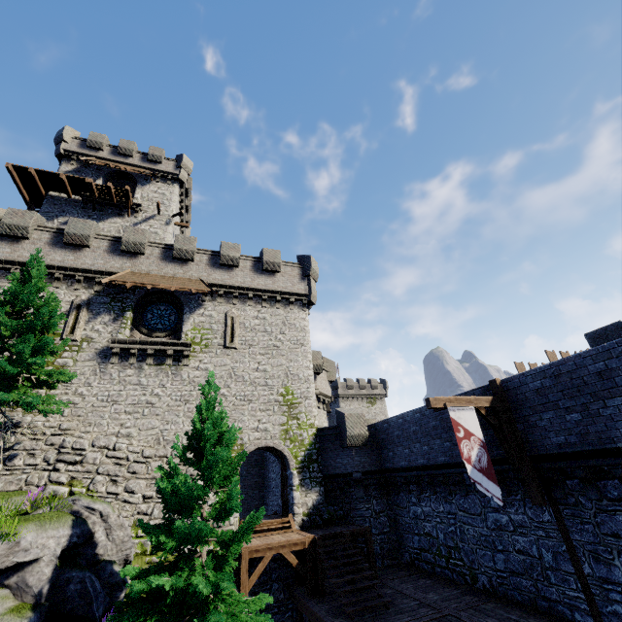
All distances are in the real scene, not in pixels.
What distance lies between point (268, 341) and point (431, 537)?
1354 centimetres

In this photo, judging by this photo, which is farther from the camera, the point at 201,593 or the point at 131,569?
the point at 131,569

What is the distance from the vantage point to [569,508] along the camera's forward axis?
31.4 ft

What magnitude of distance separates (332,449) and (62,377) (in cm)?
1405

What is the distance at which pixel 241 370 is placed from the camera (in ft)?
62.9

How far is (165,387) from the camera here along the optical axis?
17.3 meters

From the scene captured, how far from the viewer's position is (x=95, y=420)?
15.5 m

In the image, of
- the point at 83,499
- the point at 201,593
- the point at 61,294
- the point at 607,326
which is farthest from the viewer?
the point at 61,294

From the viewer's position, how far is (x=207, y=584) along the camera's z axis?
23.2 ft

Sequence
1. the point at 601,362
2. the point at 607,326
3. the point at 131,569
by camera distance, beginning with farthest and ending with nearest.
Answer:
the point at 607,326 → the point at 601,362 → the point at 131,569

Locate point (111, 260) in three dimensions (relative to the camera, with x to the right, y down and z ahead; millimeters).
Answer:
(-12342, -3093, 19219)

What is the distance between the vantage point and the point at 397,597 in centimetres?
1209

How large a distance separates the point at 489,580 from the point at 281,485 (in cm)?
1050

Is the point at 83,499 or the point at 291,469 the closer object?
the point at 83,499

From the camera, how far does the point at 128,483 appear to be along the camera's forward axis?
1432 cm

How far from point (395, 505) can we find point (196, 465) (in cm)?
1300

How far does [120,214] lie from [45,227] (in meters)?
9.30

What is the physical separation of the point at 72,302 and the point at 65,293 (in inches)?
31.9

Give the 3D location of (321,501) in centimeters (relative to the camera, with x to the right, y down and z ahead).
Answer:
(57, 1059, 1733)

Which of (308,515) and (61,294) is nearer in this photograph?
(308,515)

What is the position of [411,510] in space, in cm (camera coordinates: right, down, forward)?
(519, 1031, 1605)

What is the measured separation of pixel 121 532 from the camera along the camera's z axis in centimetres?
1105

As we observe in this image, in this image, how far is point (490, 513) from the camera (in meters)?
12.0
